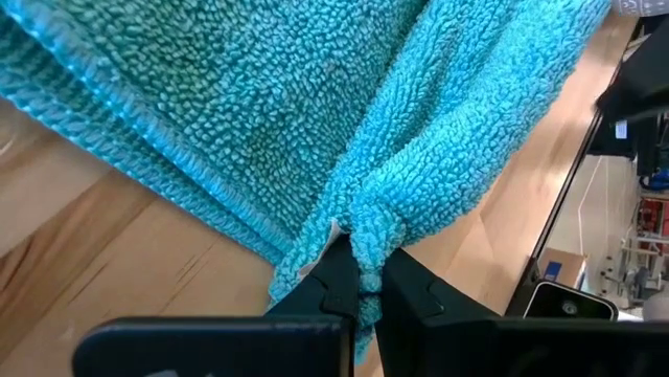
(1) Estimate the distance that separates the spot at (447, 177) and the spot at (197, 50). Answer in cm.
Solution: 7.2 centimetres
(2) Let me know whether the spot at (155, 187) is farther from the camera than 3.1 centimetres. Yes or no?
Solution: Yes
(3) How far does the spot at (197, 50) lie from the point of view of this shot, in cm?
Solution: 7.5 centimetres
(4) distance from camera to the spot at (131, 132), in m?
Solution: 0.068 metres
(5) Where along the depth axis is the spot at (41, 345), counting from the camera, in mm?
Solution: 64 millimetres
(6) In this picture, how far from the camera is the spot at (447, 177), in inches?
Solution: 3.8 inches
